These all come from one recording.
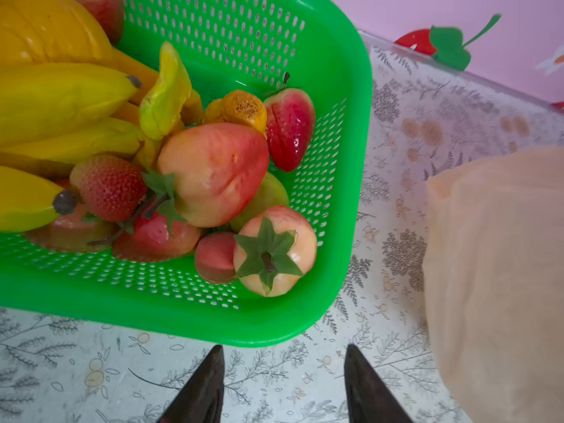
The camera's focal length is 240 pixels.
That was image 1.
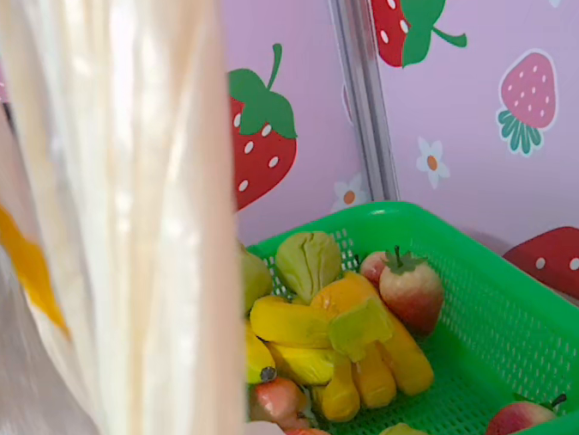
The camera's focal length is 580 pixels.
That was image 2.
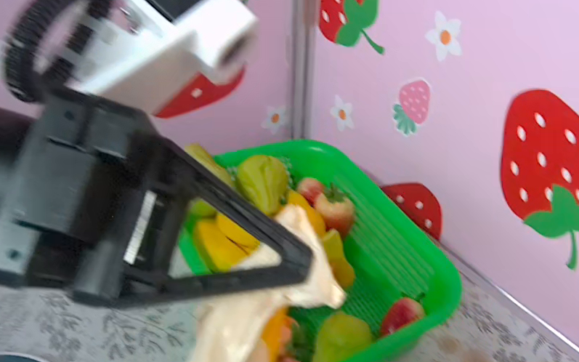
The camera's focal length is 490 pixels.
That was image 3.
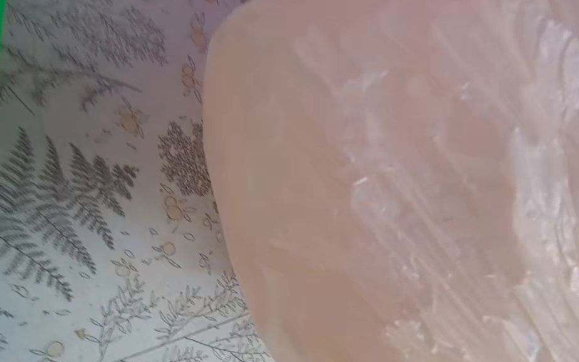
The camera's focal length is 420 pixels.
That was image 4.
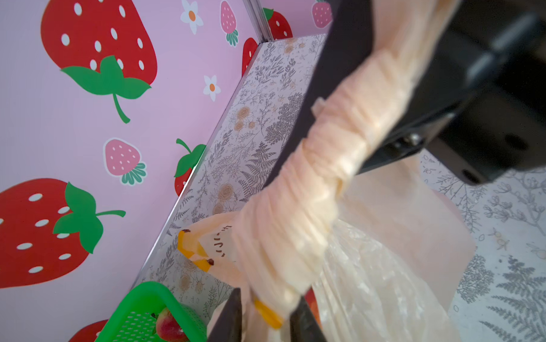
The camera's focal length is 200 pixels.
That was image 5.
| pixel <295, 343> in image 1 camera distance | 237 millimetres. |
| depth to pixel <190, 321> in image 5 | 260 millimetres. |
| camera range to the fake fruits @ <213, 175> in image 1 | 136 millimetres. |
